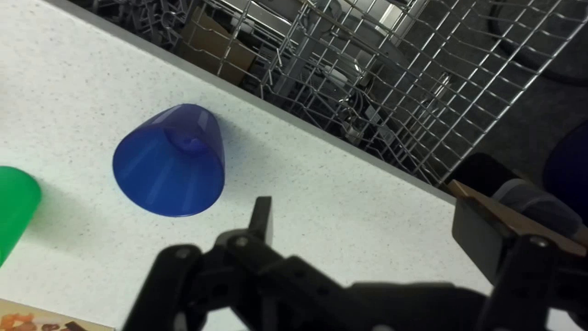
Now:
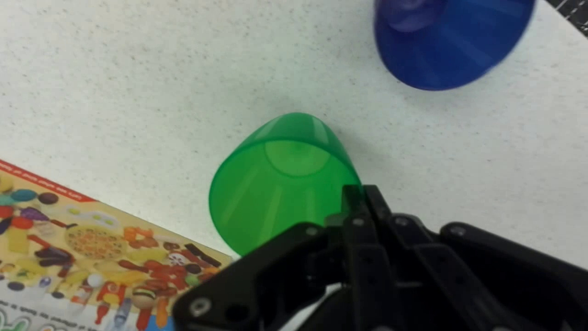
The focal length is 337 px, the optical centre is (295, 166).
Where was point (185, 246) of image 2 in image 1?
[64, 325]
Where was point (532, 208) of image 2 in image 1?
[354, 266]
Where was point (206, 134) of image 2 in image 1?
[61, 234]
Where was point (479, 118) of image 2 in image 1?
[281, 205]
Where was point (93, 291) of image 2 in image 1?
out of view
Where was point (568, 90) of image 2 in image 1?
[341, 182]
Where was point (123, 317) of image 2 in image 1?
out of view
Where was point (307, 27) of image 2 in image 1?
hidden
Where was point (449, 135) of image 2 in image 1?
hidden
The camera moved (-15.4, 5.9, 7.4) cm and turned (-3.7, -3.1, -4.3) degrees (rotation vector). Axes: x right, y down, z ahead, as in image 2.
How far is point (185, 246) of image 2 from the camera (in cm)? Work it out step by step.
Same point in image 1: (64, 325)
Lens distortion: small
Without the rotation = (64, 325) rotated by (3.7, 3.1, 4.3) degrees = (86, 278)
Shift in x = 86 - 185 = -99 px
Pixels from centre = 86 - 295 = -209 px
Depth = (focal length * move right - pixels from centre * move ahead) / shift = (337 * (-15.4) - (-209) * 7.4) / (-99) = (-5189.8 - (-1546.6)) / (-99) = -3643.2 / (-99) = 36.8 cm
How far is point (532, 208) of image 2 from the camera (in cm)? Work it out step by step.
Same point in image 1: (354, 266)
Lens distortion: small
Without the rotation = (354, 266) rotated by (3.7, 3.1, 4.3) degrees = (365, 248)
Shift in x = 365 - 532 = -167 px
Pixels from centre = 365 - 295 = 70 px
Depth = (focal length * move right - pixels from centre * move ahead) / shift = (337 * (-15.4) - 70 * 7.4) / (-167) = (-5189.8 - 518) / (-167) = -5707.8 / (-167) = 34.2 cm
